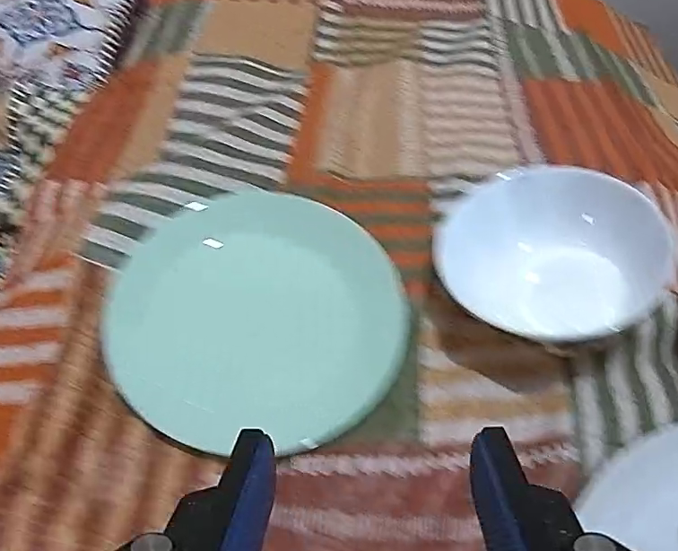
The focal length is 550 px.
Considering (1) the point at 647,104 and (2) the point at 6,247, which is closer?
(2) the point at 6,247

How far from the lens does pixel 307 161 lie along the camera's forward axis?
1.421ft

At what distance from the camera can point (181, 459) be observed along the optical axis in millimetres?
274

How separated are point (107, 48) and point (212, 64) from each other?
0.15m

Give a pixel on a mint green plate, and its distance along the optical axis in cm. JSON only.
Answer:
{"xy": [255, 320], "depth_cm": 33.1}

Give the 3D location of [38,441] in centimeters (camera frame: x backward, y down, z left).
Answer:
(-24.6, 8.3, 15.7)

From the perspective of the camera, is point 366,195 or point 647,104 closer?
point 366,195

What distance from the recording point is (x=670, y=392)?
277 mm

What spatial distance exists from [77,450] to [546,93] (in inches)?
19.58

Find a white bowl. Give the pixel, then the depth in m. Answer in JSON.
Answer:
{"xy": [555, 255], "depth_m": 0.351}

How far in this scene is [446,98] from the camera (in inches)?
19.68

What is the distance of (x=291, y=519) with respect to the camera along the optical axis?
257mm

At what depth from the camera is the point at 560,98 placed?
490 millimetres

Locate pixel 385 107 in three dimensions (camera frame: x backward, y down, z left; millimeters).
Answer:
(-487, -154, -41)

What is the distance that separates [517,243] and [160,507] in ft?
0.90

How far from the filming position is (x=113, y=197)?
0.36 meters

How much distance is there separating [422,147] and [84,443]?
33.7 centimetres

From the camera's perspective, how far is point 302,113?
0.48 meters

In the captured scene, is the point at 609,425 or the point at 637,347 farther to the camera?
the point at 637,347
